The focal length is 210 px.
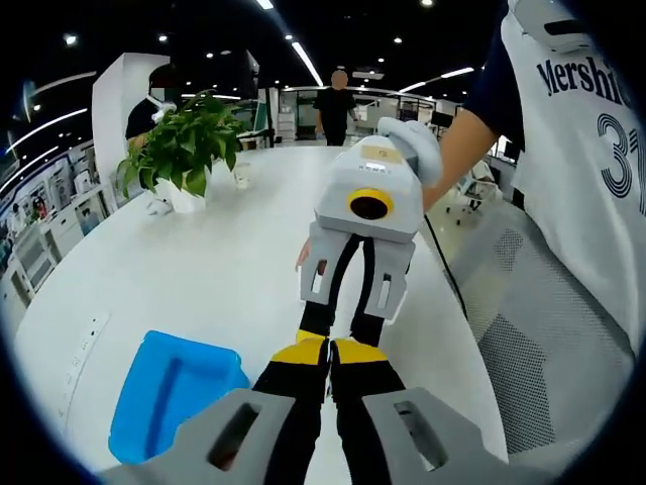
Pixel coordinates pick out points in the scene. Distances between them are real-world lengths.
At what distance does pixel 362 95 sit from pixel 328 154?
18.700 ft

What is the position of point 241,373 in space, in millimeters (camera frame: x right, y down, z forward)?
(-82, 124, 166)

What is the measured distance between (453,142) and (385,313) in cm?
25.1

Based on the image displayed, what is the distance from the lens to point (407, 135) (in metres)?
0.120

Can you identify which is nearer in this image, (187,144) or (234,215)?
(187,144)

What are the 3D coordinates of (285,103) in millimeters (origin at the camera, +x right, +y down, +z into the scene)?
(-1317, -4406, 5552)

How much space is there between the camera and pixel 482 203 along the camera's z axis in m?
2.074

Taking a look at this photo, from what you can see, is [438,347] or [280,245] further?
[280,245]

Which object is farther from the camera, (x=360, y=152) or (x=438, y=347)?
(x=438, y=347)

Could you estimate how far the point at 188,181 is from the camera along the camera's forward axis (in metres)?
0.436

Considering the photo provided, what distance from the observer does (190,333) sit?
0.221m

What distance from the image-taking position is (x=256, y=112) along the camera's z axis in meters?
1.389

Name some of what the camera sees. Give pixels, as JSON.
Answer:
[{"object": "potted plant", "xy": [187, 152]}]

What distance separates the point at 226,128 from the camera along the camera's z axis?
451 mm

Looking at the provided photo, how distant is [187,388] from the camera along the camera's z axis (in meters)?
0.156

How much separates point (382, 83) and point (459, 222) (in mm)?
5228

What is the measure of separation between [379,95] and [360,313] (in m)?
6.951

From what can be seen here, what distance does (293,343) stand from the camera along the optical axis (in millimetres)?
229
